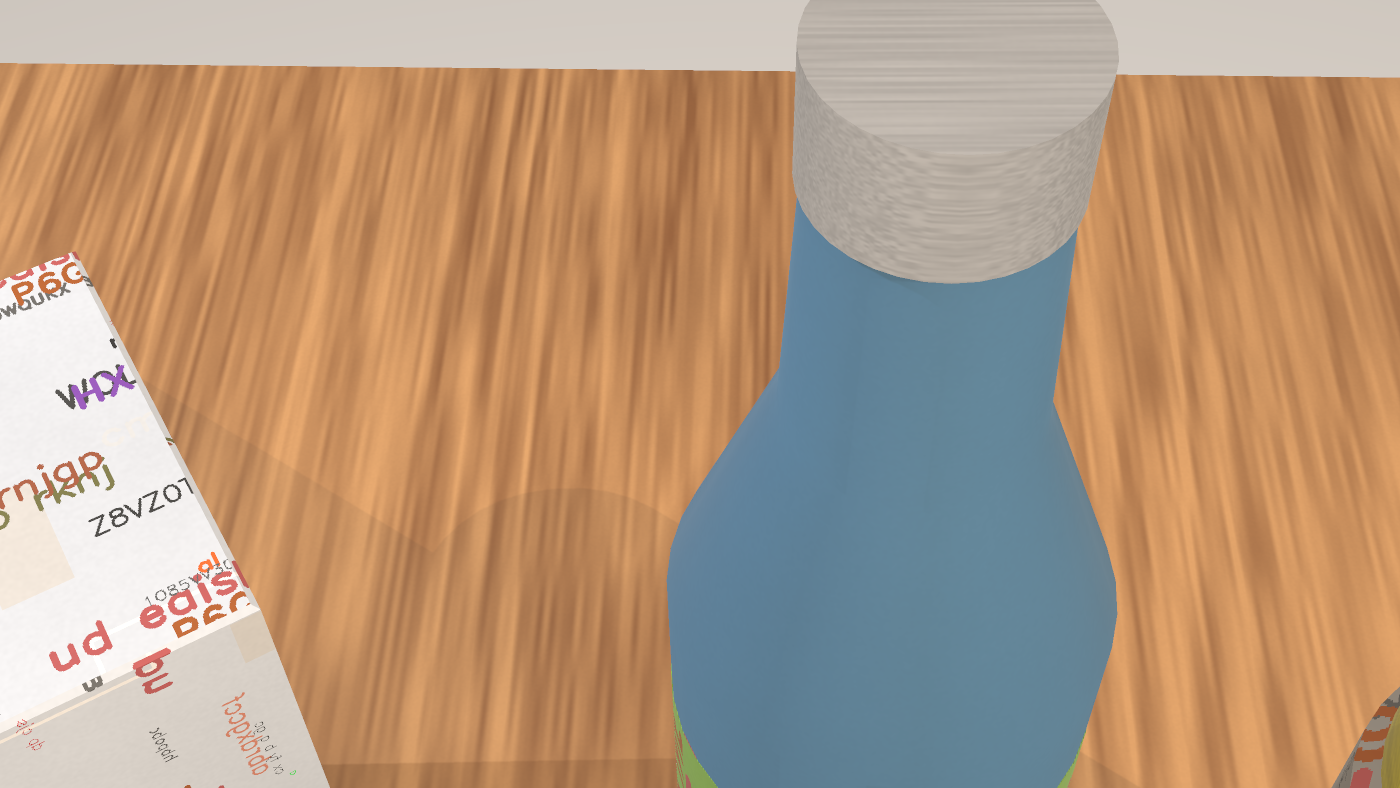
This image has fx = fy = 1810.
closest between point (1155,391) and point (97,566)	Point (97,566).
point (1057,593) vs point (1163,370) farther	Point (1163,370).
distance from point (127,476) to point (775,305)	24.6 centimeters.
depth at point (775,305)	45.6 centimeters.
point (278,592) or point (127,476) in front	Point (127,476).
